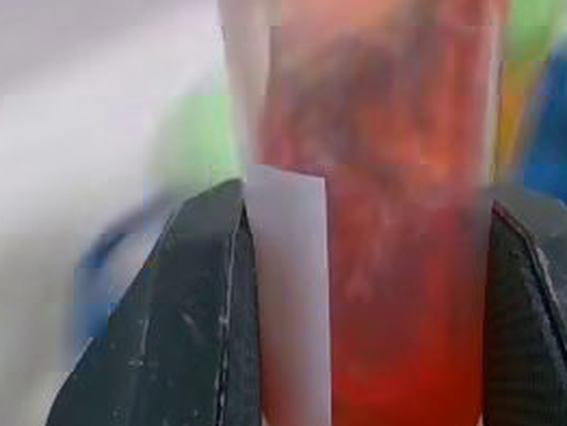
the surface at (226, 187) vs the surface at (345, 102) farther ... The surface at (226, 187).
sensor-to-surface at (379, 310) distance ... 81 millimetres.
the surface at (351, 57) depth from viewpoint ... 73 millimetres.
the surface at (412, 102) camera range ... 74 millimetres.
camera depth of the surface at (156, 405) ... 64 millimetres.
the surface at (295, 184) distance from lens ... 79 millimetres.
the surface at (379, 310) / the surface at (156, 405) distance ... 26 millimetres.
